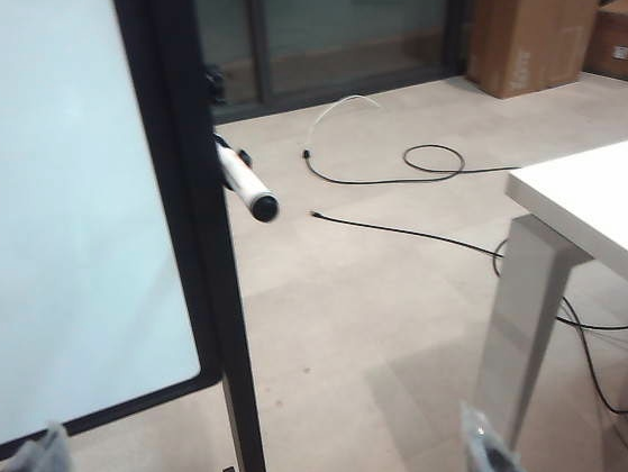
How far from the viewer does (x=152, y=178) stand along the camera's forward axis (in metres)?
0.295

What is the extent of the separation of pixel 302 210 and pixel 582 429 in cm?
106.7

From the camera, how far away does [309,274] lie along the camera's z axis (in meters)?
1.513

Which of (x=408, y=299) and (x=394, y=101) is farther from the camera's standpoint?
(x=394, y=101)

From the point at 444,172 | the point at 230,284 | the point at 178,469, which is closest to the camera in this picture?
the point at 230,284

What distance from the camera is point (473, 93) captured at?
269.0cm

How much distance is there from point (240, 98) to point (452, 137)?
0.993 m

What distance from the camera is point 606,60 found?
2.823 m

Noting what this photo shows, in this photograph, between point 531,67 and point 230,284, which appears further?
point 531,67

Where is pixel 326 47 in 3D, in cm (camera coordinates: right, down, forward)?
(6.0, -90.8, 247.7)

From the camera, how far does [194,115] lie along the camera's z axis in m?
0.272

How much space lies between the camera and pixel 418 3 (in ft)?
8.436

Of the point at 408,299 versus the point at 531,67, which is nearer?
the point at 408,299

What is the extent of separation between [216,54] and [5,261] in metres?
2.153

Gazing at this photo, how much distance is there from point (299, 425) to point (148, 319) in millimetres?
837

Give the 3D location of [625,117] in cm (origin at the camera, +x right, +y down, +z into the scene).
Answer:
(145.0, -55.2, 240.1)

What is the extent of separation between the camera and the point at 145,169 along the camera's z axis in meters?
0.291

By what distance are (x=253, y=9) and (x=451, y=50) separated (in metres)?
1.145

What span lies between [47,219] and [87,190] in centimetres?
2.7

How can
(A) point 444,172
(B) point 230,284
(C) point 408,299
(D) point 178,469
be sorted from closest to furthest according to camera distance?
(B) point 230,284
(D) point 178,469
(C) point 408,299
(A) point 444,172

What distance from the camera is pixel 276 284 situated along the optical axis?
147.9 centimetres

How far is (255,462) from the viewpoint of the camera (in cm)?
46.8

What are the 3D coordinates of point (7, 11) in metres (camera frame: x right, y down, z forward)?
(-0.137, -0.100, 0.229)
